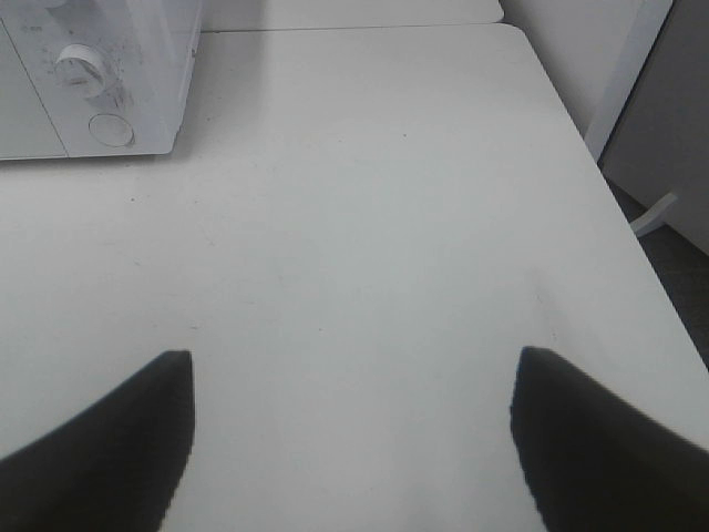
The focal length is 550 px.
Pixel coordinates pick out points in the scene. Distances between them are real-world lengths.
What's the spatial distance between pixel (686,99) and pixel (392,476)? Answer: 115.5cm
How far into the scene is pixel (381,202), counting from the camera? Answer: 49.8cm
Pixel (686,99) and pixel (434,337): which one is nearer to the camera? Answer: pixel (434,337)
